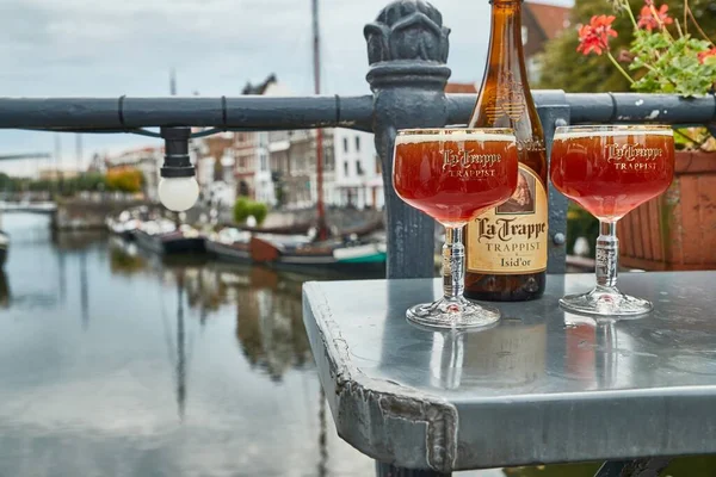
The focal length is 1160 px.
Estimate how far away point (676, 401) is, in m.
0.97
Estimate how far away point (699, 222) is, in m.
1.11
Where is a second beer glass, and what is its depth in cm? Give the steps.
Position in the image: (455, 202)
Endpoints: (452, 326), (457, 130)
Apparent size = sqrt((457 - 452)^2 + (326 - 130)^2) = 196 px
Actual size ≈ 17.0 cm
Distance from the camera = focal length * actual size / apparent size = 1160 * 17.0 / 196 = 100.6 cm
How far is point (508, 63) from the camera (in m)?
1.03
